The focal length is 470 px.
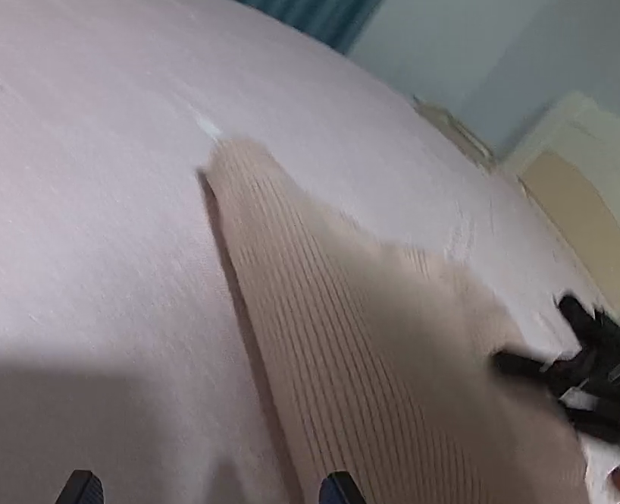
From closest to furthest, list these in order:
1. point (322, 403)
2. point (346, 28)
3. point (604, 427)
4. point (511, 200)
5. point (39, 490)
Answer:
1. point (39, 490)
2. point (322, 403)
3. point (604, 427)
4. point (511, 200)
5. point (346, 28)

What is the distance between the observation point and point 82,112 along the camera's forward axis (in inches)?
13.01

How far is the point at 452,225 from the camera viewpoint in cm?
68.2

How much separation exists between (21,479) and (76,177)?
0.639 feet

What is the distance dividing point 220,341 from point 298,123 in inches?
16.64

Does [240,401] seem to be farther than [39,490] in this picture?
Yes

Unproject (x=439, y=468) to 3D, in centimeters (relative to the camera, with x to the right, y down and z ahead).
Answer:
(6.5, 9.6, 19.7)

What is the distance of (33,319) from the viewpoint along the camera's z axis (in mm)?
174

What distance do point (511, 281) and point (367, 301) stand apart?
53.2cm

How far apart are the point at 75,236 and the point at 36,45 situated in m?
0.31

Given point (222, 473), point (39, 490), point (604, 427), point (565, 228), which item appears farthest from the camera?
point (565, 228)

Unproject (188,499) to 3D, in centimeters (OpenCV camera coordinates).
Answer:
(-4.5, 9.4, 15.6)

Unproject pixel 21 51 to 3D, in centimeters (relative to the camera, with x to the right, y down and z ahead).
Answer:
(-25.8, -21.3, 36.4)

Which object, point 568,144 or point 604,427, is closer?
point 604,427

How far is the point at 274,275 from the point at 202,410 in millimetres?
83

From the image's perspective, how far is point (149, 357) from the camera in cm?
19.5

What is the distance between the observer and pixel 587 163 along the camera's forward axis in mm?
1624

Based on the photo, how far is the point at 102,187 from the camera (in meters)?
0.27

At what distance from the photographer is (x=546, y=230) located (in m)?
1.54

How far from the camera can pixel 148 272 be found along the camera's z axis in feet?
0.78

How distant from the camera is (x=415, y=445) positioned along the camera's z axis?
0.20 m

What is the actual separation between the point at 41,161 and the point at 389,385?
0.24 meters

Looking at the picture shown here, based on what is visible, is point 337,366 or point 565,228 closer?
point 337,366
